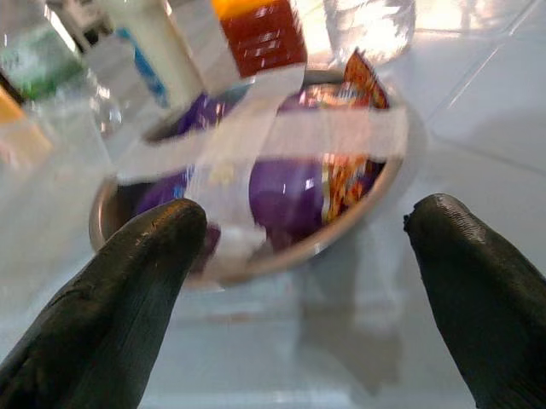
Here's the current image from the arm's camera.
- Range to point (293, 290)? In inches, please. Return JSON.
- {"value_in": 5.6}
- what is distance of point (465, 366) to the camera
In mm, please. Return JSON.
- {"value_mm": 76}
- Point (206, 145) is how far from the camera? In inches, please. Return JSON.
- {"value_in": 6.8}
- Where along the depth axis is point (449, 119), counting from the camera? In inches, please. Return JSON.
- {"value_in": 7.5}
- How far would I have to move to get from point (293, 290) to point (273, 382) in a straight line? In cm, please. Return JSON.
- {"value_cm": 3.5}
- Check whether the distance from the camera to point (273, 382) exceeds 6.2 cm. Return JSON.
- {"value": true}
